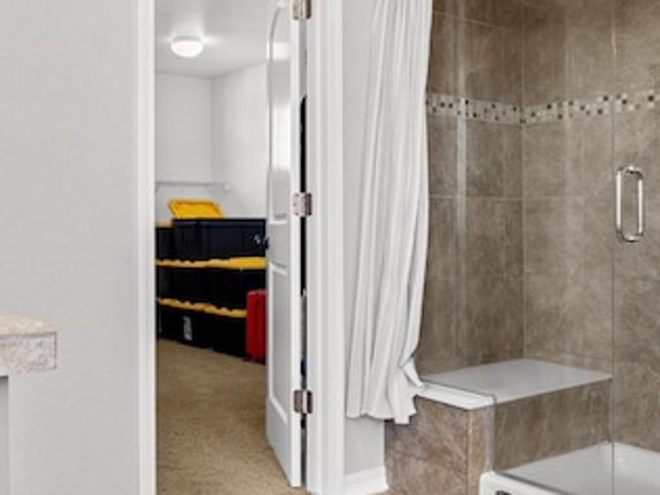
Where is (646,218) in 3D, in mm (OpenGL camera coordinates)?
(1135, 110, -2938)

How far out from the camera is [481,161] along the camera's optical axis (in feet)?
11.1

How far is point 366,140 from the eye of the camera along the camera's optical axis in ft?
9.66

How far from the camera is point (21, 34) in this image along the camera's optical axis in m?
2.05

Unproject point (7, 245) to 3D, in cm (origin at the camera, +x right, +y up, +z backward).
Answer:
(-91, 1, -204)

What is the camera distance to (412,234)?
291 centimetres

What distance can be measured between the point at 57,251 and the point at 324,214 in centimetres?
108

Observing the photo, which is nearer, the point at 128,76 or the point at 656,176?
the point at 128,76

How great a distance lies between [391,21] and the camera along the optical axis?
2923 millimetres

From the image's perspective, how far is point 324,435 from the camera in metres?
2.90

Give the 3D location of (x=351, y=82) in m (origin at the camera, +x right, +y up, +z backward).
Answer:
(0.08, 0.63, -2.92)

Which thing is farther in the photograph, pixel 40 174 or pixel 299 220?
pixel 299 220

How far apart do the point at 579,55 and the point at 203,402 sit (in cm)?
259

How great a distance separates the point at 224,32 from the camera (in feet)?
19.3

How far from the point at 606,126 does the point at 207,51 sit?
4.23m

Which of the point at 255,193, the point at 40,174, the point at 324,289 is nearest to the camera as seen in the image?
the point at 40,174

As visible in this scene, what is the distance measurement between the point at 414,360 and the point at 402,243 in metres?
0.49

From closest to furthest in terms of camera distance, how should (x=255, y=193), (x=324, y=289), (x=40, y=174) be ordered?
(x=40, y=174), (x=324, y=289), (x=255, y=193)

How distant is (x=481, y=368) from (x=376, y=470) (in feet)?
2.09

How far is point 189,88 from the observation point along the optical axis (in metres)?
7.52

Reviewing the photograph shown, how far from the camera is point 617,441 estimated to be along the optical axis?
9.54 feet

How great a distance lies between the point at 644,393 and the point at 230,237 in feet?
12.9

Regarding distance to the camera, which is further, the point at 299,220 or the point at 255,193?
the point at 255,193
